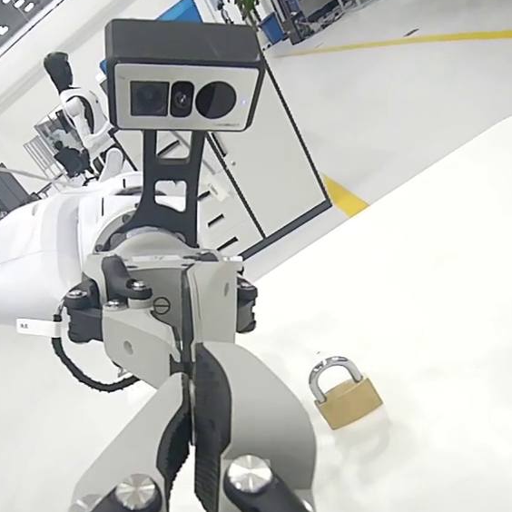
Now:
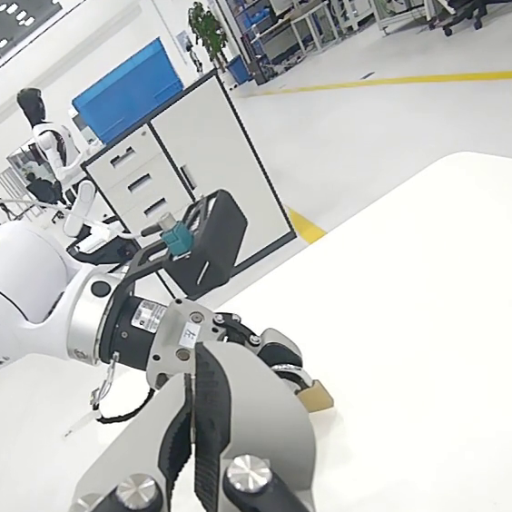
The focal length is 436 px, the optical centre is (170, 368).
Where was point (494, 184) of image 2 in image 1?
out of view
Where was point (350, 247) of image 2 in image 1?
[396, 220]
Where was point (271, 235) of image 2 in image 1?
[305, 205]
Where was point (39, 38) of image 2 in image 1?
[66, 0]
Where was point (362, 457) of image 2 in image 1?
[405, 453]
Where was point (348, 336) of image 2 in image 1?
[391, 319]
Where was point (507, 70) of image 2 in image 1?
out of view
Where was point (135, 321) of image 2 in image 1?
moved
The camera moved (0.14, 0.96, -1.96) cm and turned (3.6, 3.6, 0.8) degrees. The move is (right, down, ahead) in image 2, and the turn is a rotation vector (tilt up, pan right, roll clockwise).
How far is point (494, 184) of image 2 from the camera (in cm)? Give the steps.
Same point in image 1: out of view, so can't triangulate
Depth ≈ 45.3 cm
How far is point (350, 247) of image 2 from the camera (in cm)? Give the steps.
Same point in image 1: (396, 220)
Lens distortion: small
With the camera's turn undone = (396, 220) rotated by (-3.6, -3.6, -0.8) degrees = (357, 251)
Parallax in x = 357 - 350 = 7 px, too small to triangulate
Depth ≈ 53.8 cm
